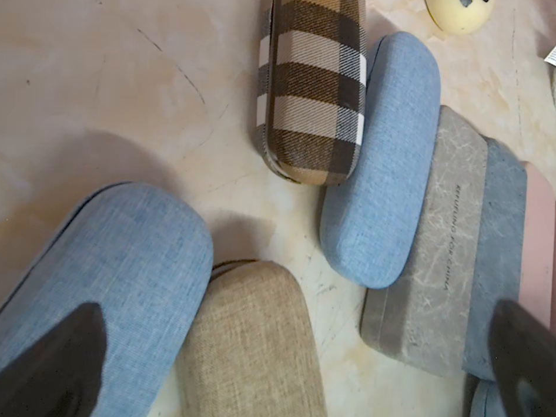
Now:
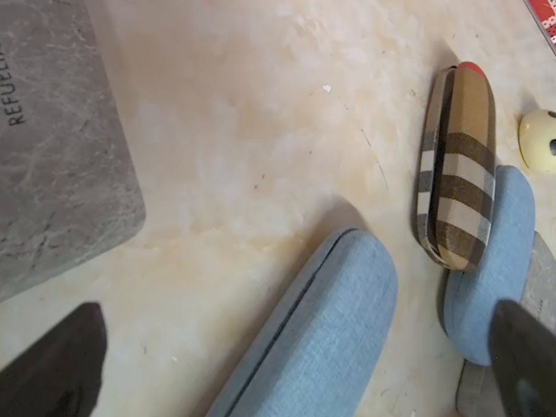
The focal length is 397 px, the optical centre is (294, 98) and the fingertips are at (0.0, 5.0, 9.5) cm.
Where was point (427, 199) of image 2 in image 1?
[265, 103]
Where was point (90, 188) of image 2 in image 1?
out of view
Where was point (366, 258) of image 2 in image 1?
[121, 226]
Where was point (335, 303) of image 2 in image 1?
[46, 312]
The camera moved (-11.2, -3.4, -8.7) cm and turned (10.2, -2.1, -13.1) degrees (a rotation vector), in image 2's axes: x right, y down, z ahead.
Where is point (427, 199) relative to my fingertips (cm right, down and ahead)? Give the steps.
Match in image 1: (265, 103)
Lens distortion: small
With the camera's turn undone = (265, 103) rotated by (-10.2, 2.1, 13.1) degrees = (271, 169)
Disparity in x = 271 - 427 = -156 px
Pixels from centre = 271 - 294 = -23 px
Depth = (focal length × move right - pixels from centre × move ahead) / disparity = (397 × (-11.2) - (-23) × (-8.7)) / (-156) = (-4446.4 - 200.1) / (-156) = -4646.5 / (-156) = 29.8 cm
Right of the camera ≈ 10.0 cm
Down from the camera ≈ 7.1 cm
Offset = (right, down, depth) - fingertips = (10.0, 7.1, 29.8) - (0.0, 5.0, 9.5) = (10.0, 2.1, 20.3) cm
Between the fingers? no
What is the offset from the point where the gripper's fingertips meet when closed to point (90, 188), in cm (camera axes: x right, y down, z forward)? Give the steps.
Match in image 1: out of view, so can't triangulate
Depth ≈ 14.2 cm
Right of the camera ≈ -7.3 cm
Down from the camera ≈ 3.0 cm
Offset = (right, down, depth) - fingertips = (-7.3, 3.0, 14.2) - (0.0, 5.0, 9.5) = (-7.3, -2.0, 4.7) cm
Between the fingers? no
